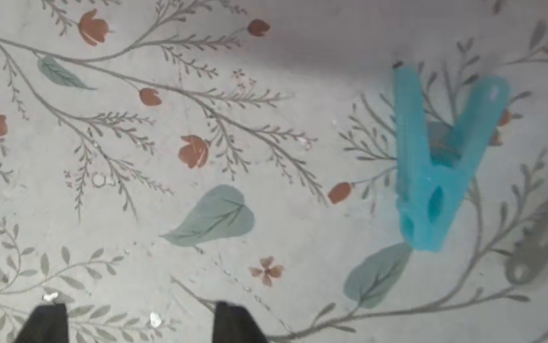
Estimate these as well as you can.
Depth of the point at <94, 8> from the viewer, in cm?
14.4

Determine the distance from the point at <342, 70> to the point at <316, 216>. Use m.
0.050

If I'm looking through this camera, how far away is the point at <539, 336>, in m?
0.202

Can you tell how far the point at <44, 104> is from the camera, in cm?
15.1

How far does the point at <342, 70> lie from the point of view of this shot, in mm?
164

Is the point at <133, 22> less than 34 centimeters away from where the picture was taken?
Yes

